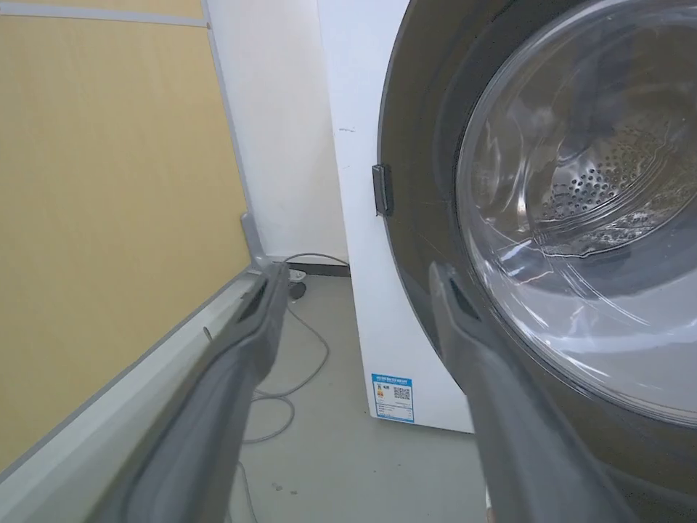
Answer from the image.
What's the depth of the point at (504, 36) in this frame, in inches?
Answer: roughly 12.3 inches
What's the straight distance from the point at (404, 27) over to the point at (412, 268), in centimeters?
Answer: roughly 25.9 centimeters
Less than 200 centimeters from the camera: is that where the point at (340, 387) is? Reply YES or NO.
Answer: YES
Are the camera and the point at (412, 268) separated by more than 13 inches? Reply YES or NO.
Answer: YES
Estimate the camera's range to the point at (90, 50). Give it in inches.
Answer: roughly 26.2 inches
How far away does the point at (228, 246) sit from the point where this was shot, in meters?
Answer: roughly 1.091 meters
